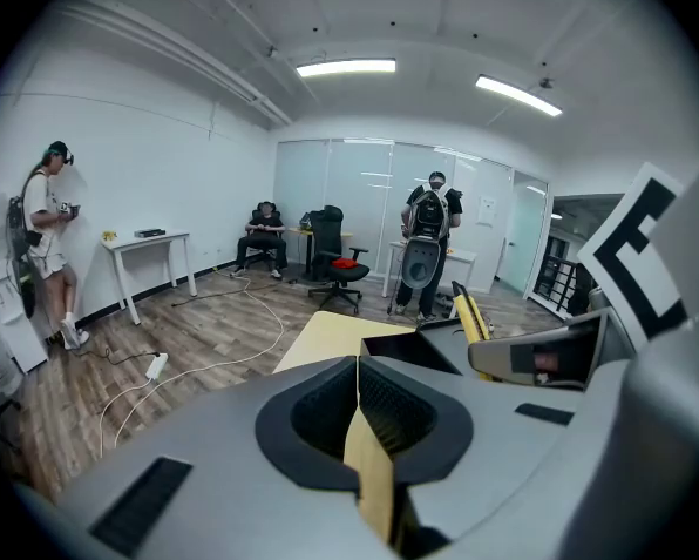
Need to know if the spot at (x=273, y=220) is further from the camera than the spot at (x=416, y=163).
yes
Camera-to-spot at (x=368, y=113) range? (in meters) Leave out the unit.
2.16
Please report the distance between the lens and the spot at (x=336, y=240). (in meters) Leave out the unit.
1.84
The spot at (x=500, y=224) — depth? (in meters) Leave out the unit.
2.26
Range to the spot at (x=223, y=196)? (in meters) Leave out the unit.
2.12
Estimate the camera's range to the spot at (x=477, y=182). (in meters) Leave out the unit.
2.15
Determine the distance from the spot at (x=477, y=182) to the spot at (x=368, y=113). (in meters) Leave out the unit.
2.07
